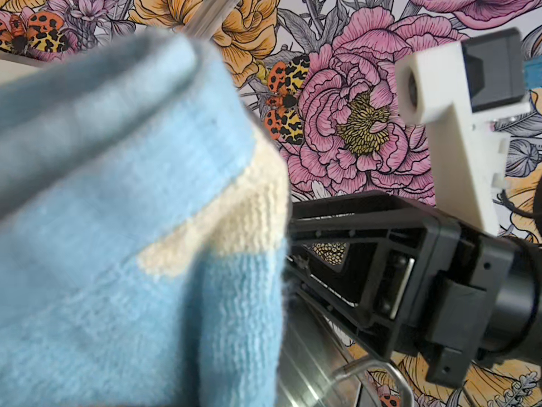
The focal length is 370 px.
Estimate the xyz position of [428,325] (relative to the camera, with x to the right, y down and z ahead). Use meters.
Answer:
(0.068, 0.051, 0.172)

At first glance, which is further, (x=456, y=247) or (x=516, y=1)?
(x=516, y=1)

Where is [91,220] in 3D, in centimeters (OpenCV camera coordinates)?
(-2.8, 0.2, 5.6)

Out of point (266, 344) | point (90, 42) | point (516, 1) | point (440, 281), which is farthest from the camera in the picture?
point (90, 42)

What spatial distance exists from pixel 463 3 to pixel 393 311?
1.994ft

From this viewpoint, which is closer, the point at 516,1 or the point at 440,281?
the point at 440,281

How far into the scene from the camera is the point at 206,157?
64mm

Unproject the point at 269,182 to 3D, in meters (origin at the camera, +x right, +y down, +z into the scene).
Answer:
(-0.001, -0.004, 0.072)

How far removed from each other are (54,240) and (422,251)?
6.01 inches

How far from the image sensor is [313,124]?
73.8 centimetres

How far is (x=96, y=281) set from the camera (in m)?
0.061

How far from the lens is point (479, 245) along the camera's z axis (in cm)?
16.7

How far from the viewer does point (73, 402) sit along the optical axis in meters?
0.069

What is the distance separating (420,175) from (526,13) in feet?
0.825

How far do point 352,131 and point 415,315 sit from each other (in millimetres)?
564

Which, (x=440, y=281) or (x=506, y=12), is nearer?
(x=440, y=281)

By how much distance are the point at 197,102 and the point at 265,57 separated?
751mm

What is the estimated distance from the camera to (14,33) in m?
0.555

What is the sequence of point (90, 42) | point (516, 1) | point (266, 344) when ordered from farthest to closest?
point (90, 42) > point (516, 1) > point (266, 344)

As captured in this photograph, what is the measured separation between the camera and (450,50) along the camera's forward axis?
0.609 ft

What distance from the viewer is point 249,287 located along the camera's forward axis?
0.071 metres

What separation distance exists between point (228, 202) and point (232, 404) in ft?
0.120

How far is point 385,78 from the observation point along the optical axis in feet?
2.227
